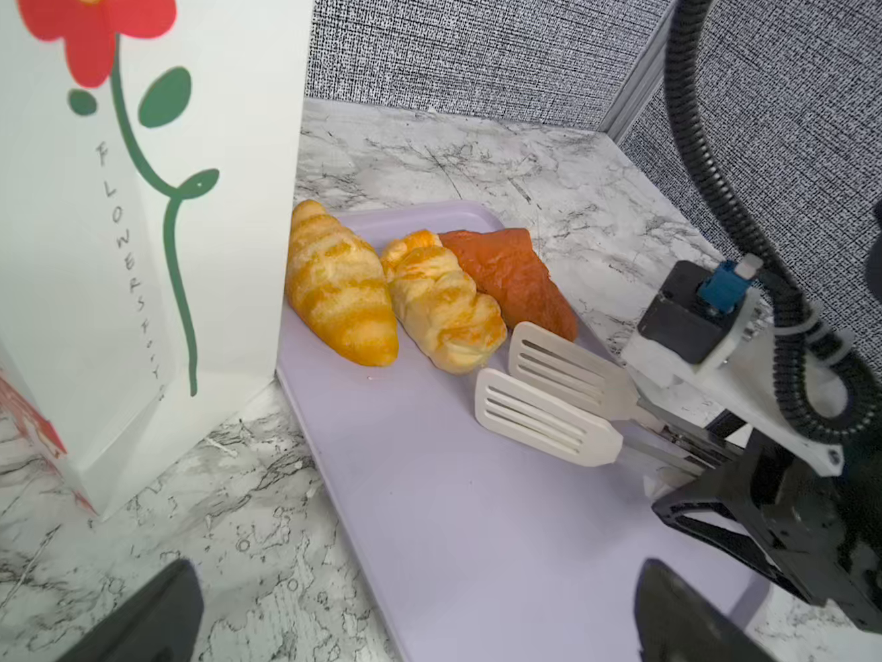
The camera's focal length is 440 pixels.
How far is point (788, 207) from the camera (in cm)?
59.8
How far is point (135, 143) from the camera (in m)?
0.130
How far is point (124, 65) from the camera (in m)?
0.115
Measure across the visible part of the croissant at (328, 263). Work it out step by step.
Real size: about 12.6 cm
Edges: (310, 200), (358, 363)
Size in pixels = sqrt((358 - 310)^2 + (363 - 200)^2) = 170 px
